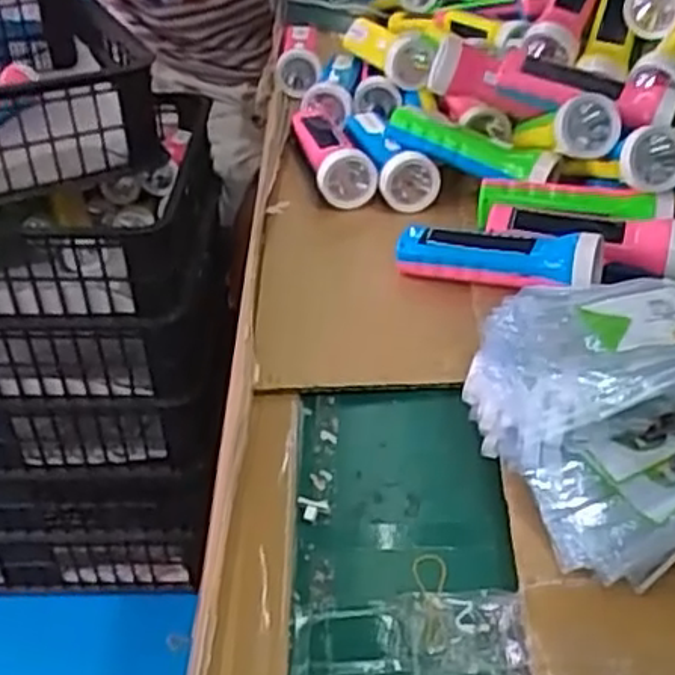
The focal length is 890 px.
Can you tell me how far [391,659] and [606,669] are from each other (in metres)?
0.110

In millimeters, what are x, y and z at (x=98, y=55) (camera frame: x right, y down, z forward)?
(-326, -387, 1234)

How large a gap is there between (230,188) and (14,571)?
656mm

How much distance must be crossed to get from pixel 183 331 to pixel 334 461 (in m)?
0.522

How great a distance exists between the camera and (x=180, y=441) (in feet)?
3.904

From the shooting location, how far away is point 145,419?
1160mm

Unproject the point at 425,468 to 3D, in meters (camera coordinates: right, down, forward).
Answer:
(0.057, 0.086, 0.575)

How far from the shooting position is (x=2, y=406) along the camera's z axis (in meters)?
1.159

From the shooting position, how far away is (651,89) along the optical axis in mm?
723

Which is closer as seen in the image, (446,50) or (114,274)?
(446,50)

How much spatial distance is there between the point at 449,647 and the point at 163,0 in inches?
44.42

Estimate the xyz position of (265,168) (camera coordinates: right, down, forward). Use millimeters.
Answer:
(-72, -170, 895)

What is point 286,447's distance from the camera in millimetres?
588

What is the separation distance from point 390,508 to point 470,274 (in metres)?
0.231

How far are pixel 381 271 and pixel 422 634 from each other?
1.205 feet

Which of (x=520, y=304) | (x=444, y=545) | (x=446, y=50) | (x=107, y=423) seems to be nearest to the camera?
(x=444, y=545)

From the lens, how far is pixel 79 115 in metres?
1.030

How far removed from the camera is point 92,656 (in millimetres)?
1380

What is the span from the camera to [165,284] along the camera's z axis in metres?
1.050

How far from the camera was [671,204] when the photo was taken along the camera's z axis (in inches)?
28.14

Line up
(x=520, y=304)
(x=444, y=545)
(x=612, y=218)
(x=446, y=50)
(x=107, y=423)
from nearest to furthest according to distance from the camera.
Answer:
1. (x=444, y=545)
2. (x=520, y=304)
3. (x=612, y=218)
4. (x=446, y=50)
5. (x=107, y=423)

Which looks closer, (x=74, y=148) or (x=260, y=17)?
(x=74, y=148)

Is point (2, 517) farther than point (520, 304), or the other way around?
point (2, 517)
